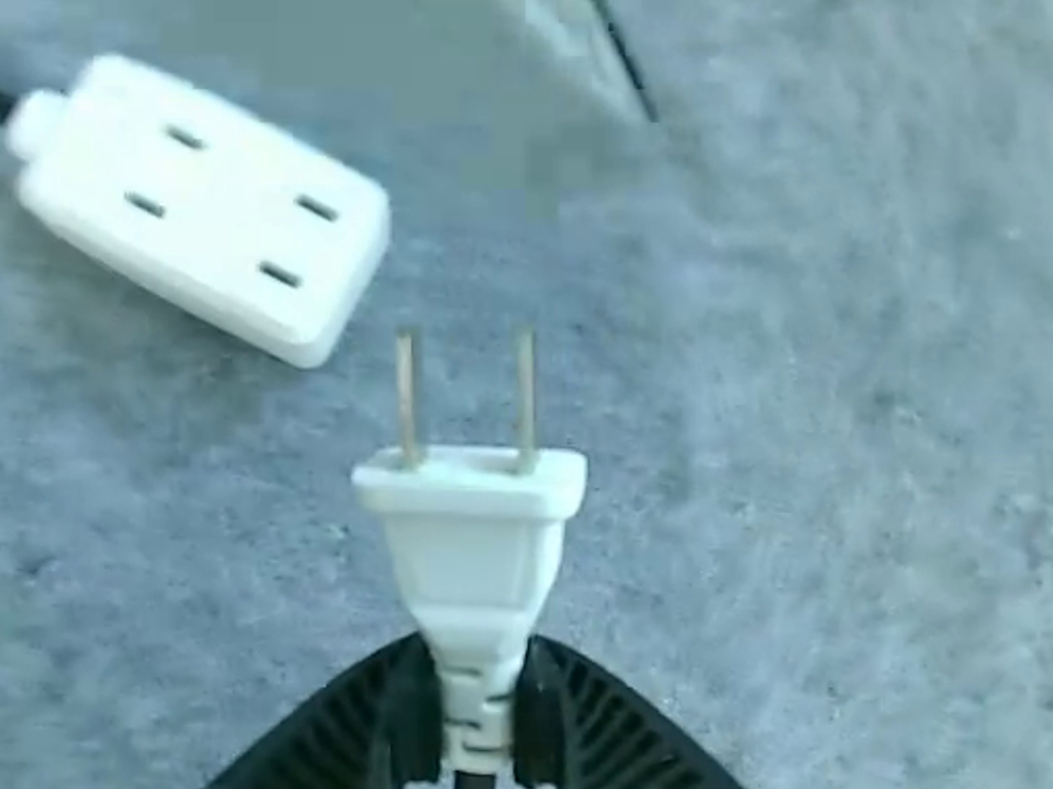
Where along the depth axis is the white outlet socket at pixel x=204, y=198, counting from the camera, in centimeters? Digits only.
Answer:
14.0
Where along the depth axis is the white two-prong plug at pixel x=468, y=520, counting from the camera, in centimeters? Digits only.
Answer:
11.0
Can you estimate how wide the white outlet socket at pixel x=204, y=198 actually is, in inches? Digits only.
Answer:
1.2
